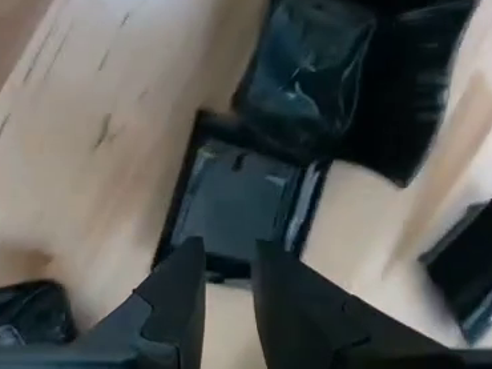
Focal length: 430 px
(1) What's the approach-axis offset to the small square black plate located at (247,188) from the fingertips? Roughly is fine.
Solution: Approx. 0.07 m.
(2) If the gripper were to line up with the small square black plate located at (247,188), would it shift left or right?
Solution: Right, judging by the image.
